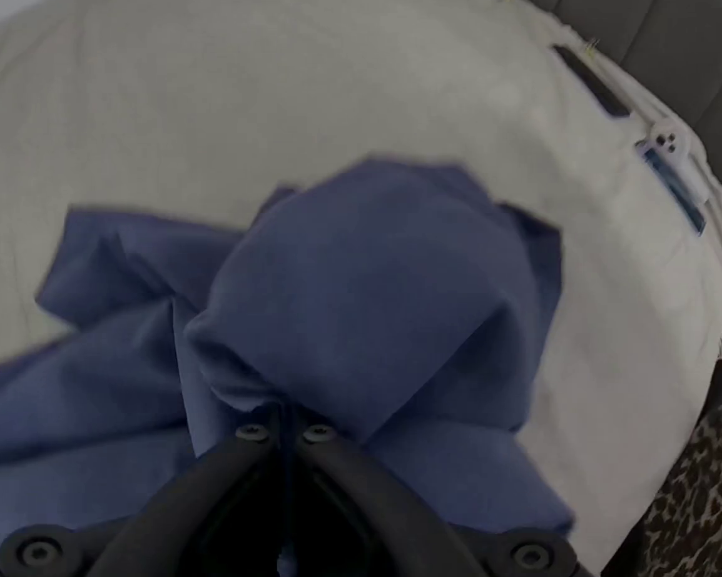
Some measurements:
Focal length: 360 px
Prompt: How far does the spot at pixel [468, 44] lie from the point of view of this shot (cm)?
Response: 37.8cm.

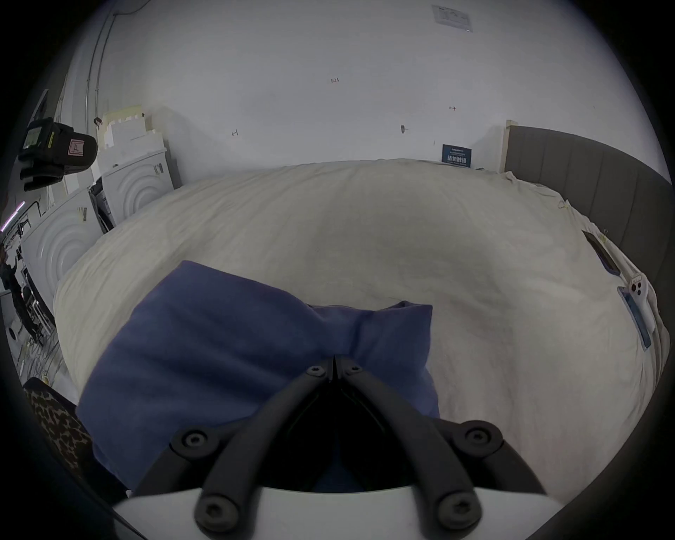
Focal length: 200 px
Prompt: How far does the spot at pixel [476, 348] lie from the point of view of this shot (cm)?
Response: 12.2cm.

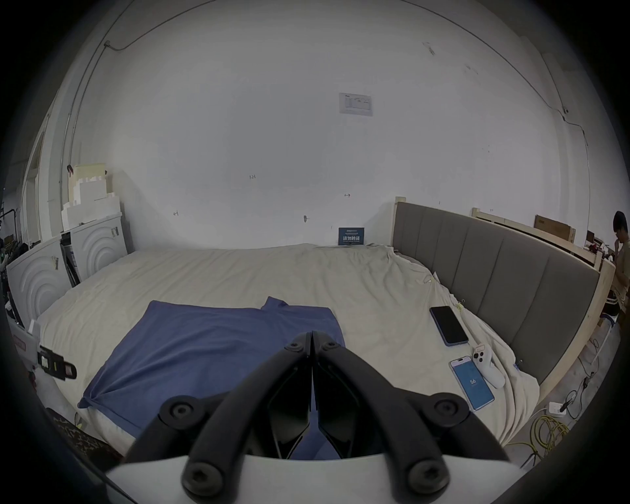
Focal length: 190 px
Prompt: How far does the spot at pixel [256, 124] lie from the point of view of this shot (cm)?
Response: 98.6cm.

